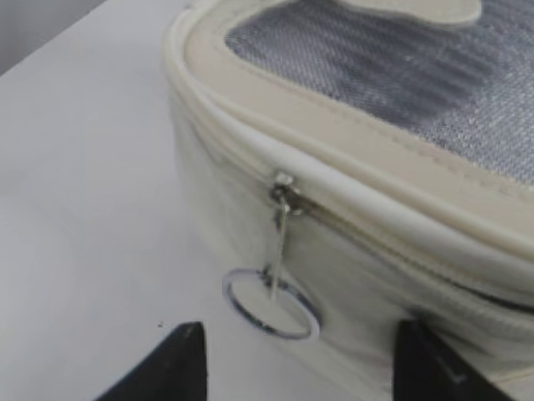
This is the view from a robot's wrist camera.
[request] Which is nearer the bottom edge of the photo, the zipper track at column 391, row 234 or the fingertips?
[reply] The fingertips are nearer the bottom of the photo than the zipper track at column 391, row 234.
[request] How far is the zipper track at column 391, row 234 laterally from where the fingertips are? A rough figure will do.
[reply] 0.02 meters to the right to line up with the zipper track at column 391, row 234.
